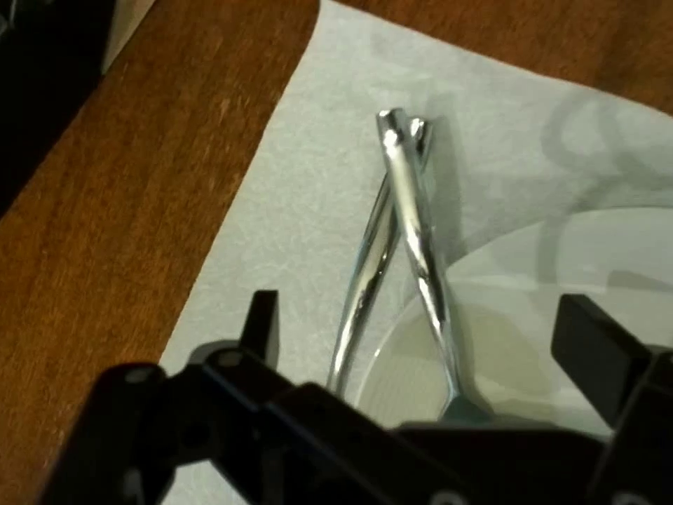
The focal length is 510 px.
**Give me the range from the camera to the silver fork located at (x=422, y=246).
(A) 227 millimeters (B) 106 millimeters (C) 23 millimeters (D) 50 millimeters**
A

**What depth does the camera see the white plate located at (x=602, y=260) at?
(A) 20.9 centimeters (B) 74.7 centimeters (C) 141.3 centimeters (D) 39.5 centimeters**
A

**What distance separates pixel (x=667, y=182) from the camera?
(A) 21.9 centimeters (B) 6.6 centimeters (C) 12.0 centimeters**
A

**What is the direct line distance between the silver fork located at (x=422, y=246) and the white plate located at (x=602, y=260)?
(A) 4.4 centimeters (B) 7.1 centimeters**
B

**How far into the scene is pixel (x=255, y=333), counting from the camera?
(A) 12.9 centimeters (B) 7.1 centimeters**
A

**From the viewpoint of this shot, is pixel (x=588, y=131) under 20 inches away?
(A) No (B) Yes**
B

